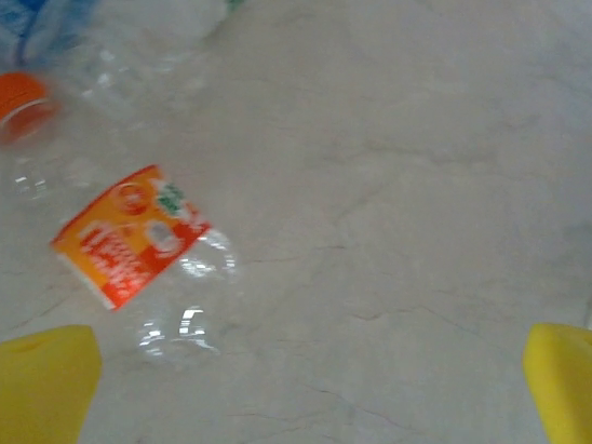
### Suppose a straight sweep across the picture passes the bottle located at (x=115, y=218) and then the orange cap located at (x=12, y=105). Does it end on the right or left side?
Left.

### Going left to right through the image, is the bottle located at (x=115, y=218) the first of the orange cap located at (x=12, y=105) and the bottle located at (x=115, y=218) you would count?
No.

